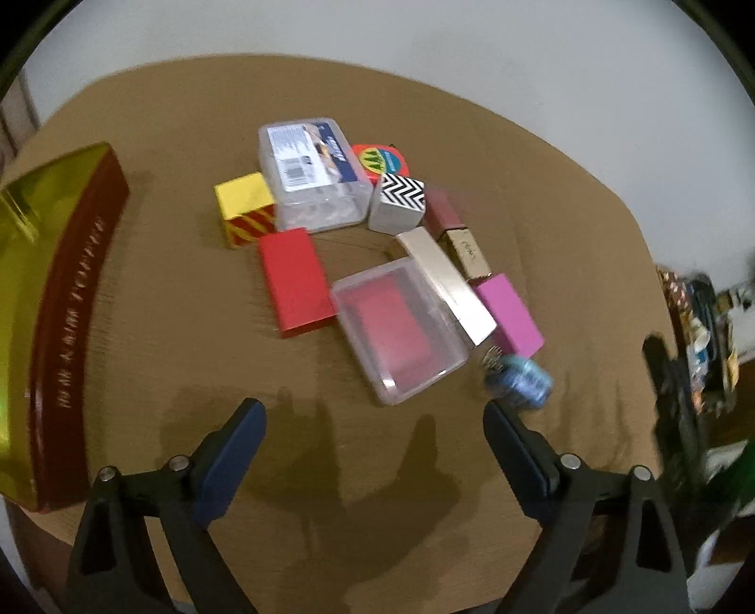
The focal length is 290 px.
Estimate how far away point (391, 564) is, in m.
0.113
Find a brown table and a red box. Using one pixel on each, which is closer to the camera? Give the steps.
Brown table: pixel (142, 331), depth ≈ 12.1 cm
Red box: pixel (295, 281), depth ≈ 14.9 cm
Depths: 12.1 < 14.9
Answer: brown table
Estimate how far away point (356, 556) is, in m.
0.112
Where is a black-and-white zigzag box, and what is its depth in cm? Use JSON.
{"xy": [399, 203], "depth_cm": 16.9}
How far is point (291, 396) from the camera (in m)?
0.134
